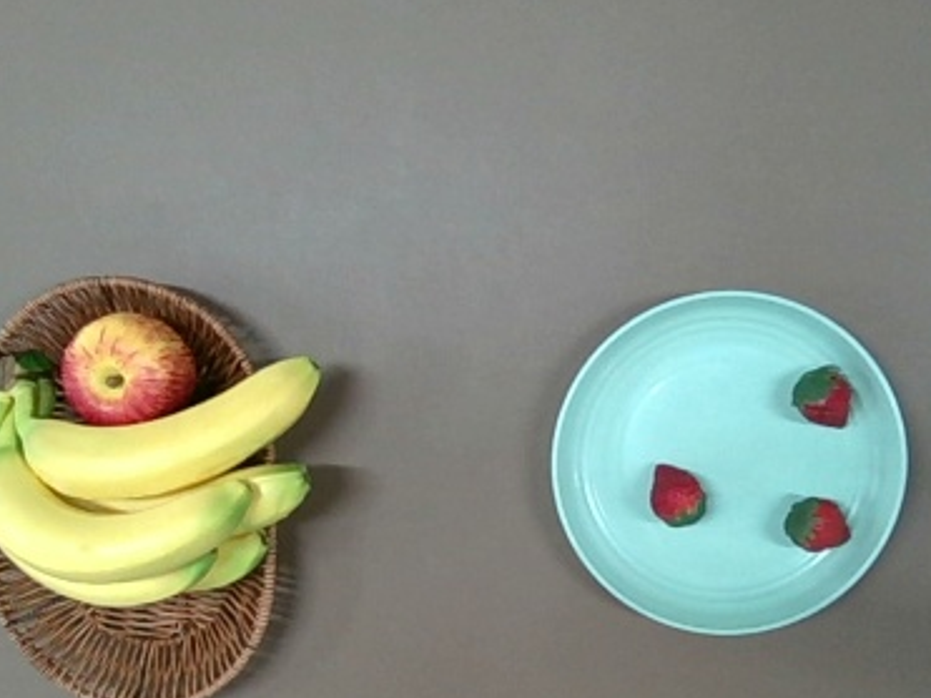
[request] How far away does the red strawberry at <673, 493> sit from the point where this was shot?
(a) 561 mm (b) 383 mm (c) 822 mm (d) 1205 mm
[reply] a
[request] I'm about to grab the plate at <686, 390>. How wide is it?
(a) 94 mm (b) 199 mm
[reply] b
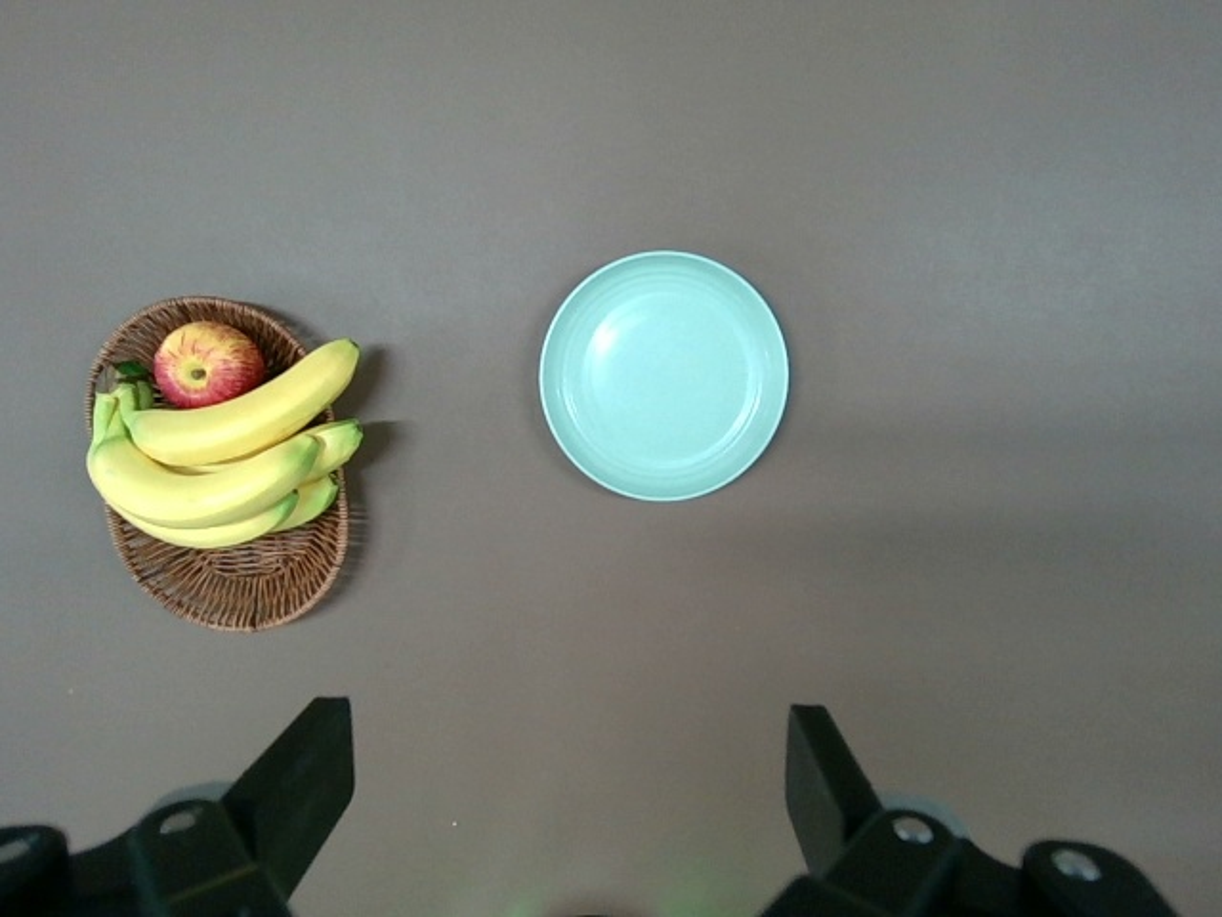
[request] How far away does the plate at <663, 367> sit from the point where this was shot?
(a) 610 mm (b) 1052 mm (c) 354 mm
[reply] a
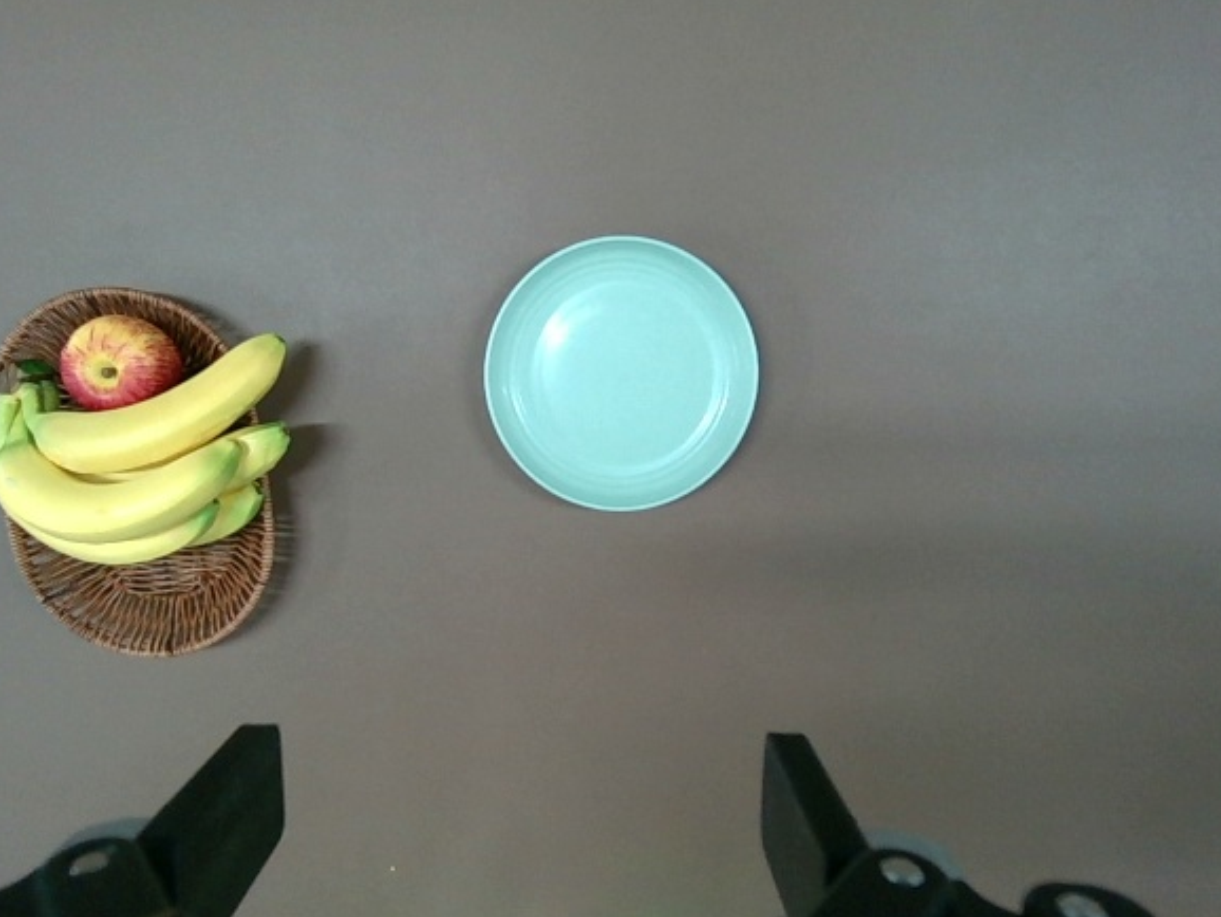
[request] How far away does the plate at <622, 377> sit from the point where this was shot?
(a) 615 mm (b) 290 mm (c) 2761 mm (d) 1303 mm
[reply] a
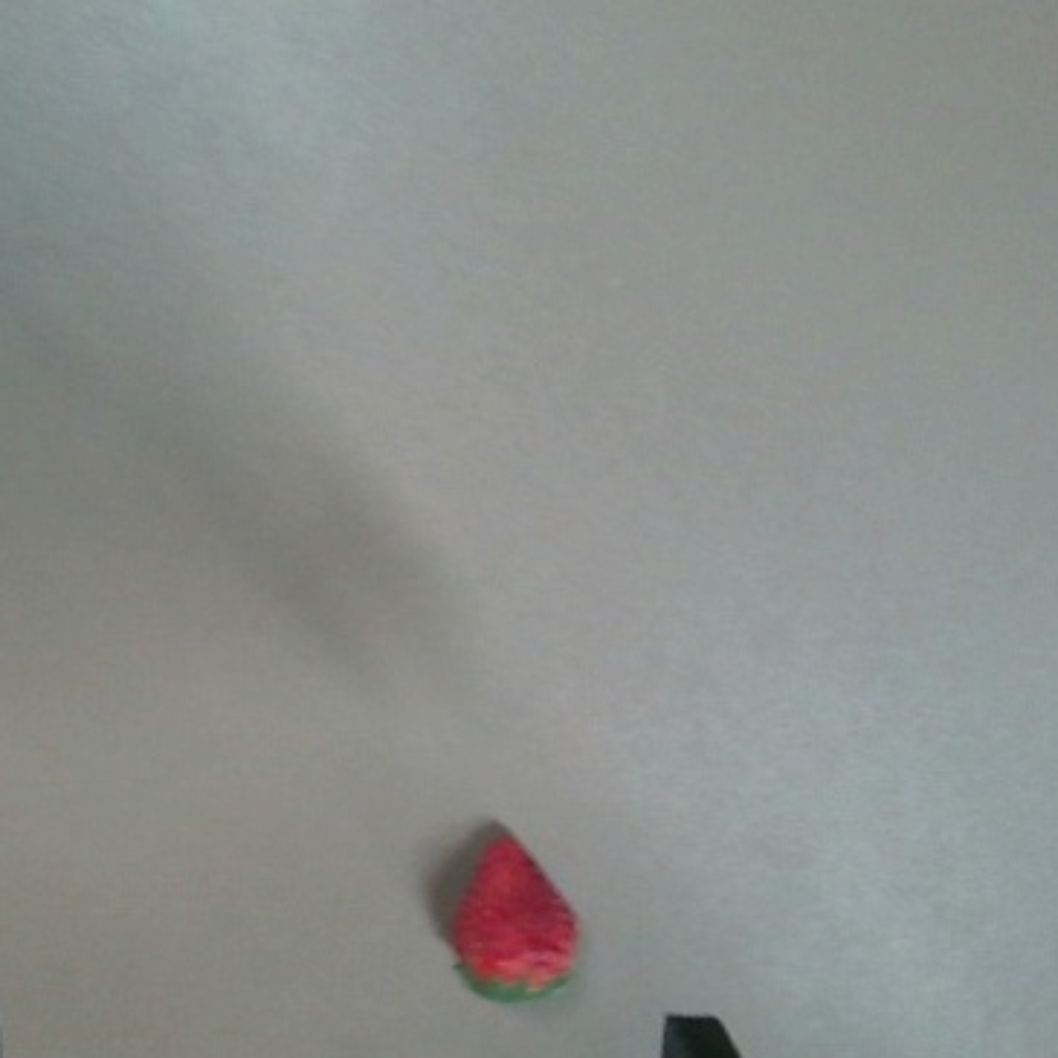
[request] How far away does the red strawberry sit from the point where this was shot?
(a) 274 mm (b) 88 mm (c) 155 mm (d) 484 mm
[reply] a
